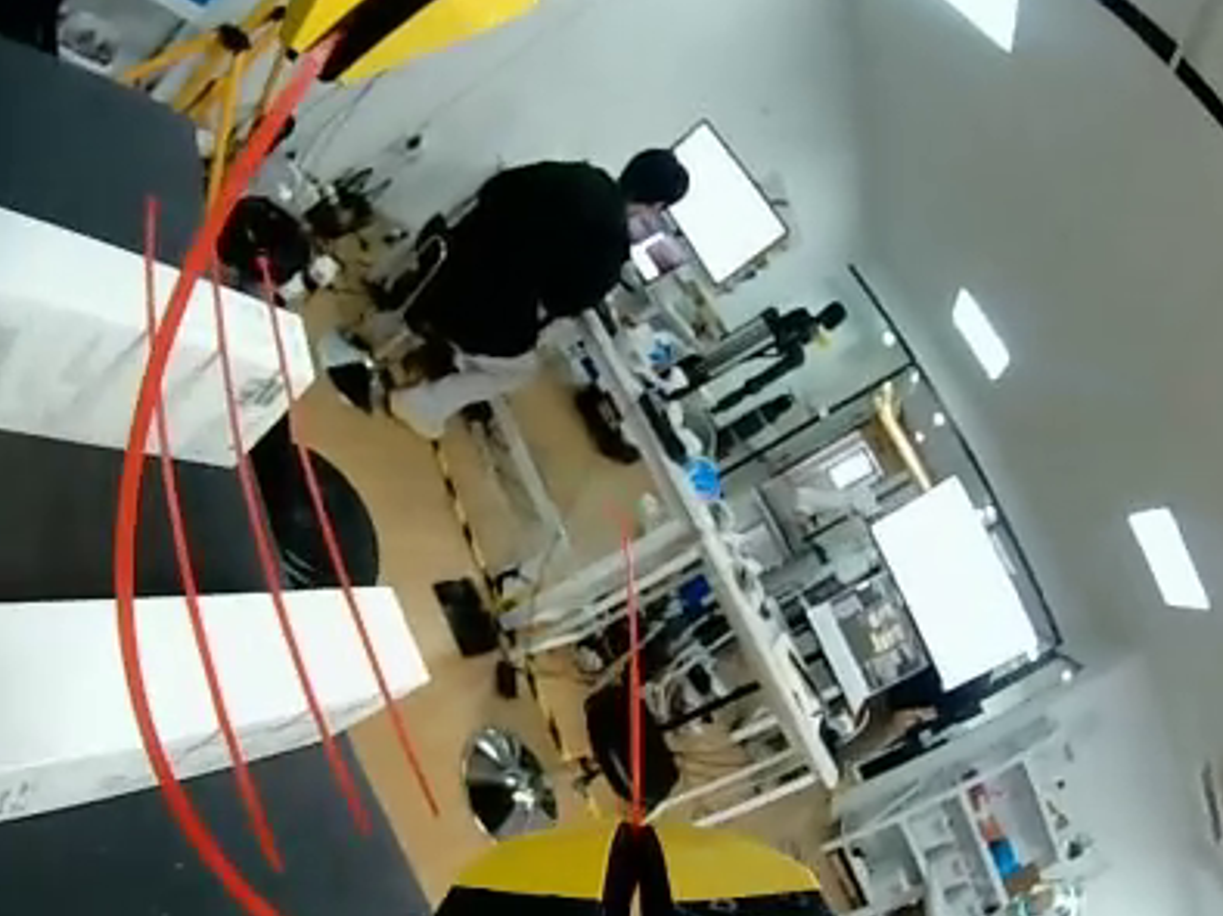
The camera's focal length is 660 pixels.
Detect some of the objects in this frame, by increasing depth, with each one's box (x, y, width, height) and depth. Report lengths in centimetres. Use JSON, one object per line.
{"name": "silver metal bowl", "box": [463, 727, 96, 111], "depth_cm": 165.4}
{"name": "white desk", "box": [577, 317, 261, 472], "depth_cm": 175.0}
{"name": "computer monitor", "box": [872, 478, 168, 211], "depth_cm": 190.6}
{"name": "computer monitor", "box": [670, 121, 118, 162], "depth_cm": 221.9}

